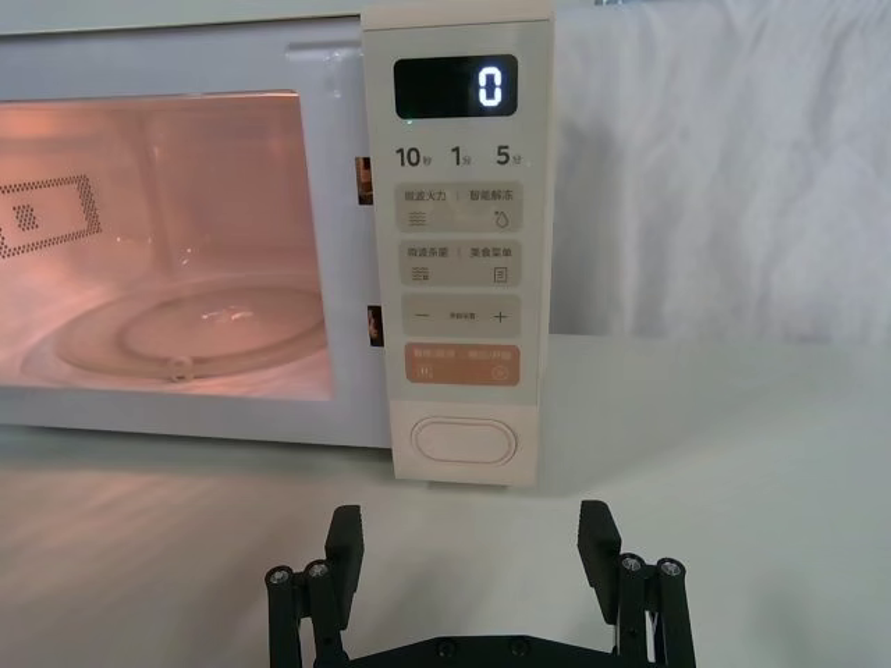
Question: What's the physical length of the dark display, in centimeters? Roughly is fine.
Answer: 5 cm, roughly.

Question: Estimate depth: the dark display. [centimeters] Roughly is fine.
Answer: It's 23 cm away.

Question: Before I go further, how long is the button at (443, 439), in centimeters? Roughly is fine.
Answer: Best guess, 6 cm.

